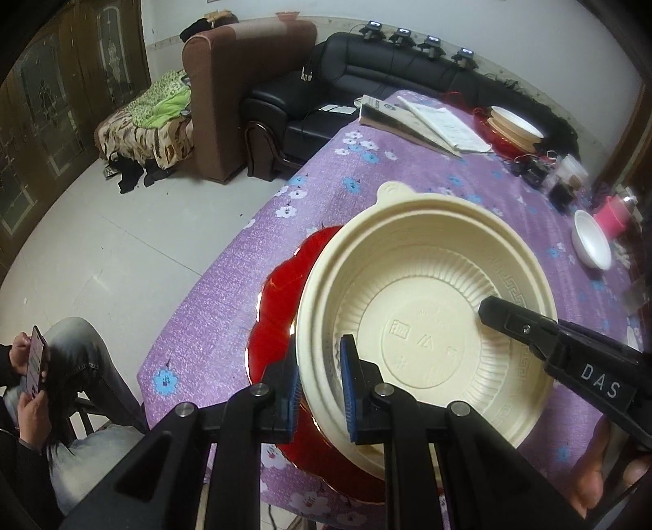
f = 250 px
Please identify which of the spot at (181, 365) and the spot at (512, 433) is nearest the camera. That's the spot at (512, 433).
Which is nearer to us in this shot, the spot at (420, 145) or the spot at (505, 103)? The closer one is the spot at (420, 145).
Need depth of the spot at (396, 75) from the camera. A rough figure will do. Somewhere near 100 cm.
